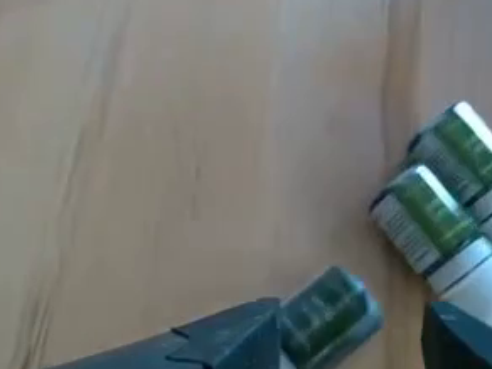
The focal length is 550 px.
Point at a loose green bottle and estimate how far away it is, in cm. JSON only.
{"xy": [329, 324], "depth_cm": 12.0}
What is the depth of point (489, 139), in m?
0.137
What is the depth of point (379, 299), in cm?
13.9
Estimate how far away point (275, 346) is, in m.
0.095
